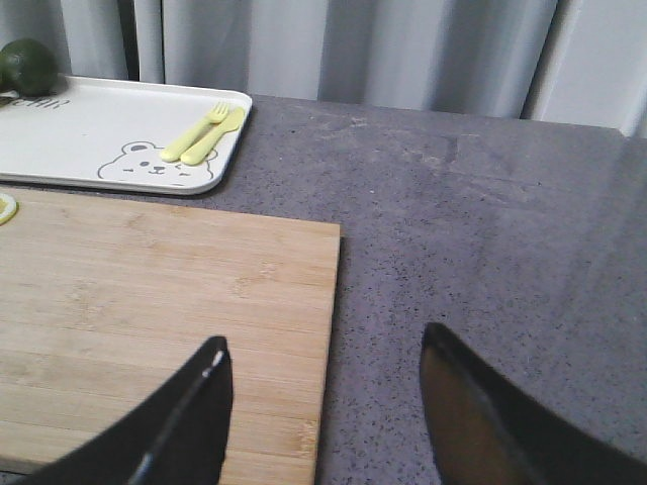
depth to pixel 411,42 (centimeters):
68.8
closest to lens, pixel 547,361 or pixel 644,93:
pixel 547,361
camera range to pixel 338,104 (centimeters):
71.8
